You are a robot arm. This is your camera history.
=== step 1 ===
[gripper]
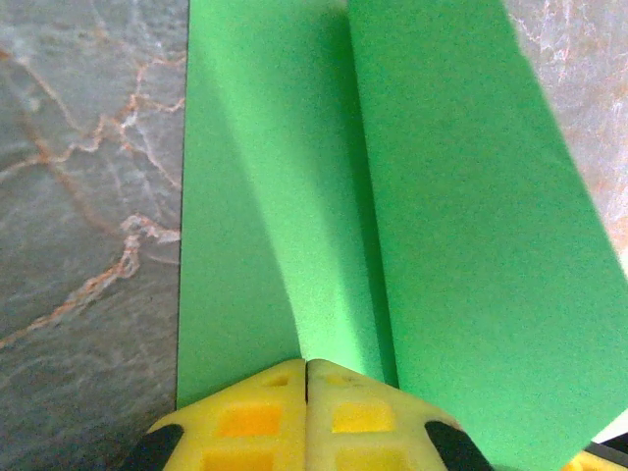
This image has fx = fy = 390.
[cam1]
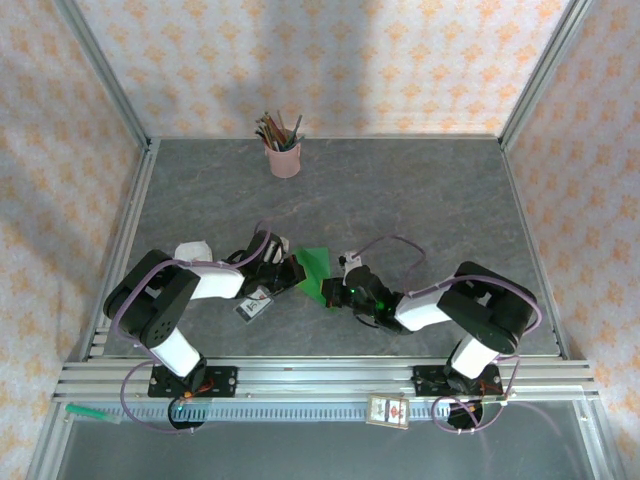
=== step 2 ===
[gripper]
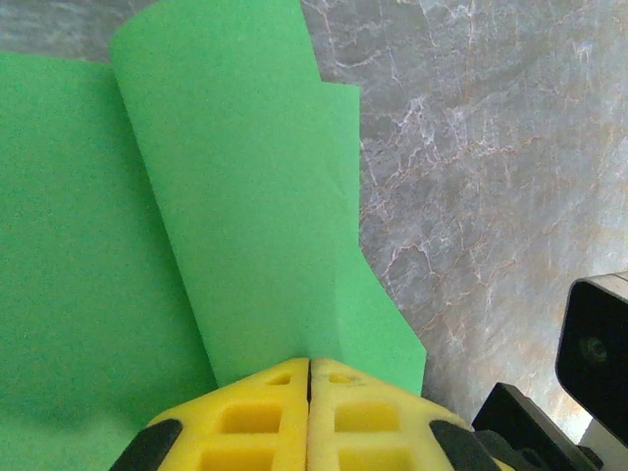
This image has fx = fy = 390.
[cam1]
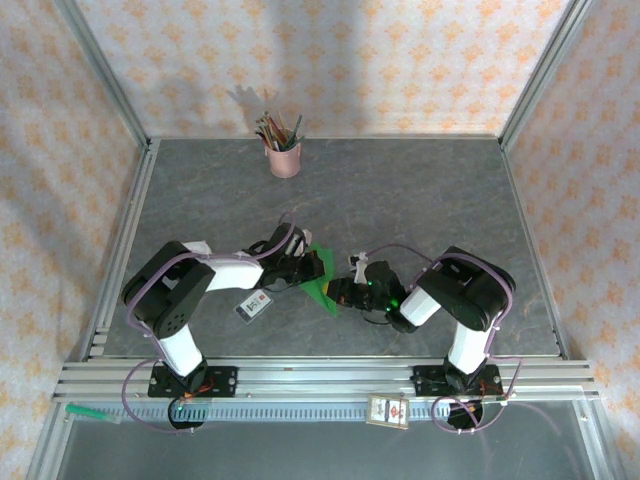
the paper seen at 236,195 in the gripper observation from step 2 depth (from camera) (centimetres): 7
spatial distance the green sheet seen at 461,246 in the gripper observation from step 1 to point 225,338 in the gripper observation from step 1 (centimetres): 5
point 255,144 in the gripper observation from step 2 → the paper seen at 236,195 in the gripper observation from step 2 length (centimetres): 1
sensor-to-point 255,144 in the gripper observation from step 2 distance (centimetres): 7
